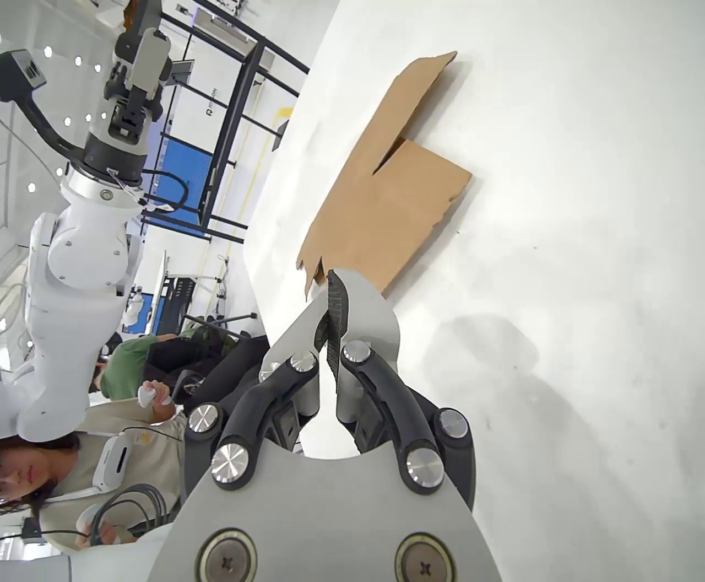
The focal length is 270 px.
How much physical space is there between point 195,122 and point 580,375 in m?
3.831

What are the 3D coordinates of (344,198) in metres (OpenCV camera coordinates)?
(0.001, -0.077, 0.236)

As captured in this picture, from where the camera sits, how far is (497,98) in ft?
0.495

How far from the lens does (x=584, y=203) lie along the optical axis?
0.108m

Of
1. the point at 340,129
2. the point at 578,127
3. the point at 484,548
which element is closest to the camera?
the point at 484,548

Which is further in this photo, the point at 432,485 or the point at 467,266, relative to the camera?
the point at 467,266

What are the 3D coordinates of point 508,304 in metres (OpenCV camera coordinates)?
(0.081, 0.010, 0.127)

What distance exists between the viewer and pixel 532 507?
101 millimetres

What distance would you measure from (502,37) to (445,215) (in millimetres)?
121

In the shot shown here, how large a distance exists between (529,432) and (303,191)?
338 millimetres

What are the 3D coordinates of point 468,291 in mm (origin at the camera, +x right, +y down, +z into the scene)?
(70, 4, 145)

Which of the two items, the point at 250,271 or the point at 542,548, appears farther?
the point at 250,271

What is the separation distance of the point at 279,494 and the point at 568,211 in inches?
5.93

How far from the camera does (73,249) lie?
26.2cm

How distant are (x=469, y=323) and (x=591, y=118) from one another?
0.113 metres

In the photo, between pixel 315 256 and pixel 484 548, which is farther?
pixel 315 256

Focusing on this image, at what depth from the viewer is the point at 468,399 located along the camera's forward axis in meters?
0.133

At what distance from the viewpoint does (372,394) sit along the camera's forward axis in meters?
0.077

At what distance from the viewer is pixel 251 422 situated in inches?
2.66

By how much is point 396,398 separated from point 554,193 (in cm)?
12.3

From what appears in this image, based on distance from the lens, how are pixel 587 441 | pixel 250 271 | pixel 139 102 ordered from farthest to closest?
pixel 250 271, pixel 139 102, pixel 587 441

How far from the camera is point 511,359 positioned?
12.1cm

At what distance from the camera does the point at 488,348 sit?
131 millimetres
